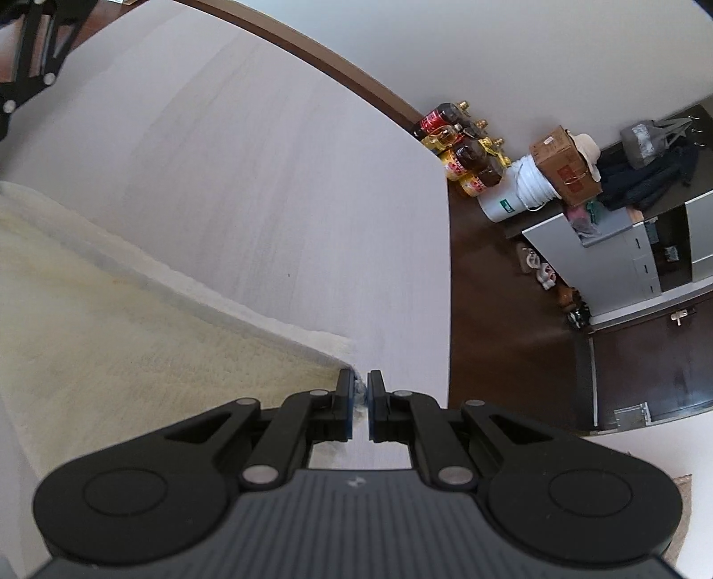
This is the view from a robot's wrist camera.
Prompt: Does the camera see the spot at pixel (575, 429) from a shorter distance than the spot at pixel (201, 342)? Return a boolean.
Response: false

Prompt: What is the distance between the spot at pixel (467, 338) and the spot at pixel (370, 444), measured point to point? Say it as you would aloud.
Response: four feet

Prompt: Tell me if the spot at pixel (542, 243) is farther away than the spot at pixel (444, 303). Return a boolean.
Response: true

